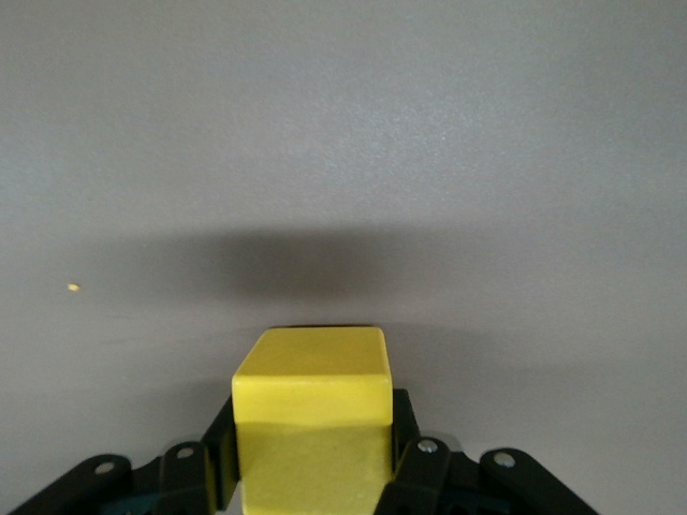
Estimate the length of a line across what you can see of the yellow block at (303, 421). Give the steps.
True span ≈ 4.8 cm
Edges: (235, 421), (391, 421)
Apparent span = 391 − 235 = 156 px
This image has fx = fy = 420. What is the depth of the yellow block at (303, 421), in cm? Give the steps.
Distance from the camera = focal length × true span / apparent span = 420 × 4.8 / 156 = 12.9 cm
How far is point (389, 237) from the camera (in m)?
0.174
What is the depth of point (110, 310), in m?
0.179
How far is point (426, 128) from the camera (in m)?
0.168
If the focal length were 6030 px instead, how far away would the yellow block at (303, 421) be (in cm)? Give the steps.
Distance from the camera = focal length × true span / apparent span = 6030 × 4.8 / 156 = 185.5 cm
